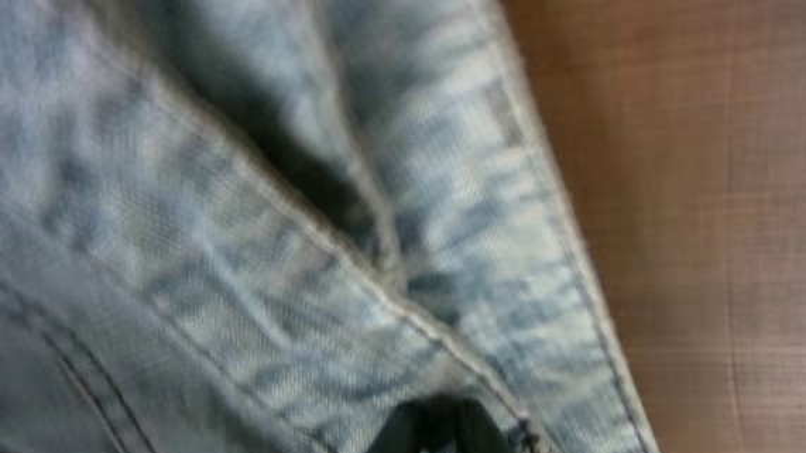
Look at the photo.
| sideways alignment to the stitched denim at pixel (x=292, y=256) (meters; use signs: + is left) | 0.039 |
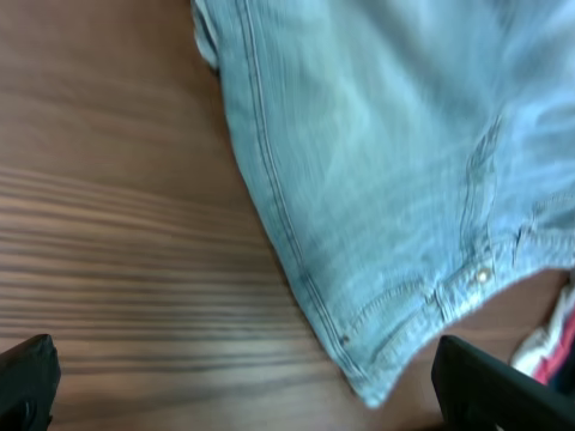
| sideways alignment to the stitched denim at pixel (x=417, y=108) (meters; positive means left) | -0.139 |
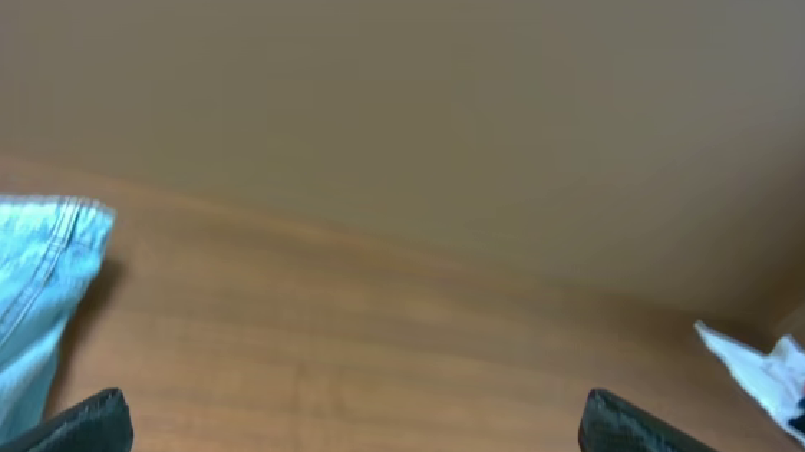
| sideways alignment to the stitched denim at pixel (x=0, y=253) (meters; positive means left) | 0.255 |
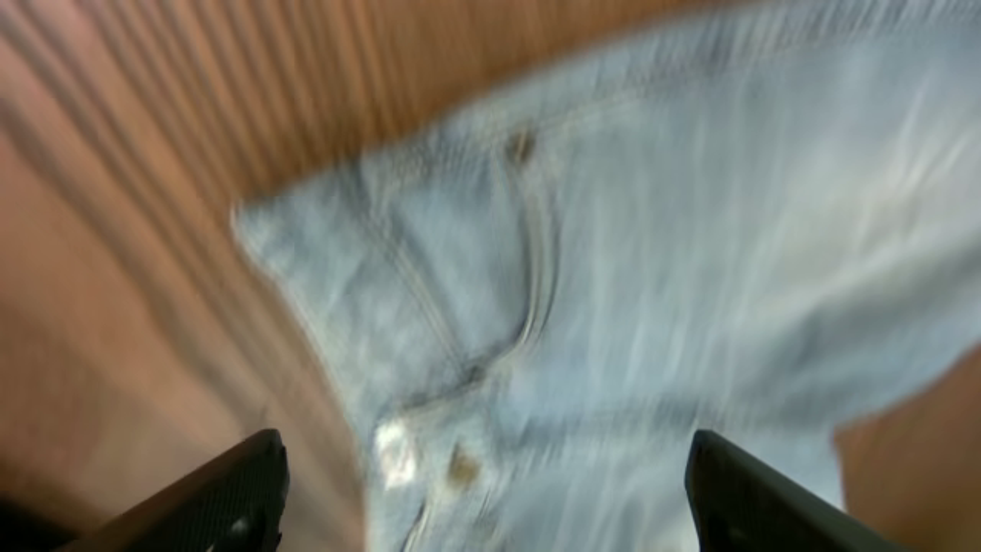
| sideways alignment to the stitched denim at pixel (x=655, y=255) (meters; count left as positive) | -0.075 |
